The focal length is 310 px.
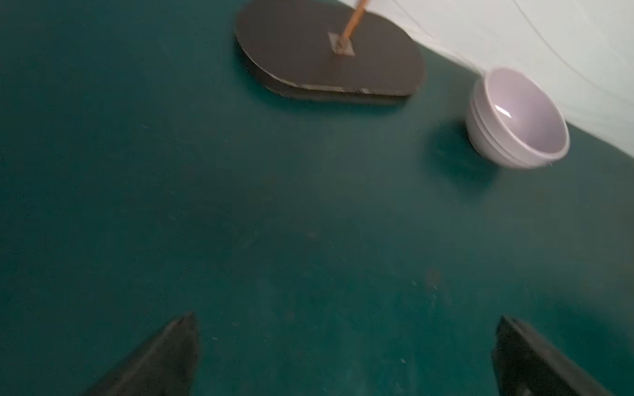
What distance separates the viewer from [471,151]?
34.0 cm

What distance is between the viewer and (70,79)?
23.8cm

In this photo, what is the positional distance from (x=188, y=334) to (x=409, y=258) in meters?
0.203

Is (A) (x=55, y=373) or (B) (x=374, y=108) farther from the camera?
(B) (x=374, y=108)

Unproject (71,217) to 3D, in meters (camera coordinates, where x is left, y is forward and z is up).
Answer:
(0.148, 0.209, -0.010)

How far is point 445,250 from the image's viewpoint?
0.281m

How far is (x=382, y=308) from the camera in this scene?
245 mm

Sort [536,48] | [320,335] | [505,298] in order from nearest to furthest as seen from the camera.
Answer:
[320,335] → [505,298] → [536,48]

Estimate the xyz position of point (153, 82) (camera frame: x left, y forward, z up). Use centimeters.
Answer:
(12.9, 25.5, 8.7)

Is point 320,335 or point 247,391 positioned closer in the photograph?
point 247,391

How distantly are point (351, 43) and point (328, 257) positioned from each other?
208mm

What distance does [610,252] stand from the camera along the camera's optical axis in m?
0.352

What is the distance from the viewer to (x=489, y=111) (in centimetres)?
28.6

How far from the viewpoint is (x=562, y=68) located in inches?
14.42

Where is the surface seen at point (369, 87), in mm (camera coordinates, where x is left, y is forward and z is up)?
(-53, 299, 104)

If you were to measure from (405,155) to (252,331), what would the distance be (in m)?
0.200

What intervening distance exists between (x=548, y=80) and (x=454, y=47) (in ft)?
0.469

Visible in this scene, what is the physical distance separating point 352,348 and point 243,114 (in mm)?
191

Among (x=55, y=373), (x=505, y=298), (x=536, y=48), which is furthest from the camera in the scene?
(x=536, y=48)

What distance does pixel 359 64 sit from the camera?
1.004 feet

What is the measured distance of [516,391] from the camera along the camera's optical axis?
84 mm

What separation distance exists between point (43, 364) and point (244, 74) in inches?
8.72

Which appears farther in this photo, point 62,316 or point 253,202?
point 253,202
